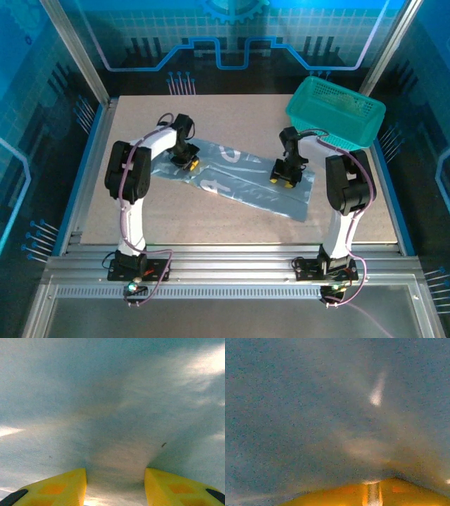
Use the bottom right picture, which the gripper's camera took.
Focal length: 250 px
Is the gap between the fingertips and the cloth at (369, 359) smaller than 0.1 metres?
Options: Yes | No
Yes
